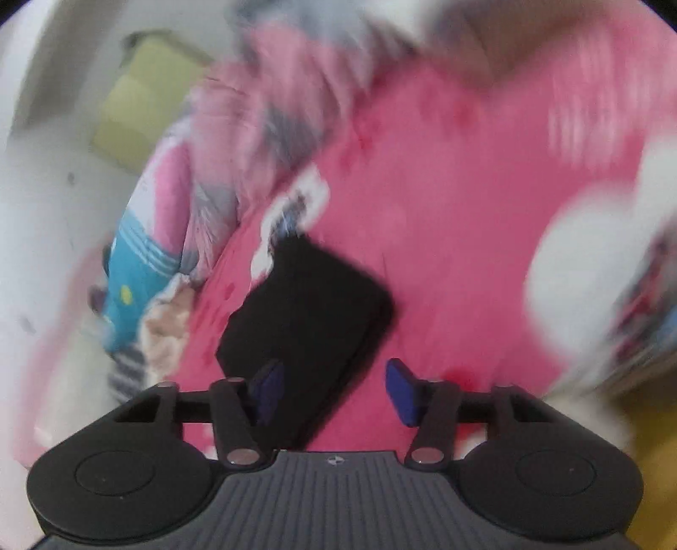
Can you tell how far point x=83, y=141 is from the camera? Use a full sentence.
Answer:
The estimated depth of point x=83, y=141 from the camera is 1549 mm.
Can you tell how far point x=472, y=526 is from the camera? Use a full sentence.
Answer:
The estimated depth of point x=472, y=526 from the camera is 37 mm.
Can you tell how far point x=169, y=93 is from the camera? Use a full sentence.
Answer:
The estimated depth of point x=169, y=93 from the camera is 1642 mm.
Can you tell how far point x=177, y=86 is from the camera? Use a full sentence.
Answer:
The estimated depth of point x=177, y=86 from the camera is 1633 mm.
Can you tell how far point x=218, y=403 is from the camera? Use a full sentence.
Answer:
The estimated depth of point x=218, y=403 from the camera is 76 mm.
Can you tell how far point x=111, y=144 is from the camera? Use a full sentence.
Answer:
The estimated depth of point x=111, y=144 from the camera is 1665 mm.
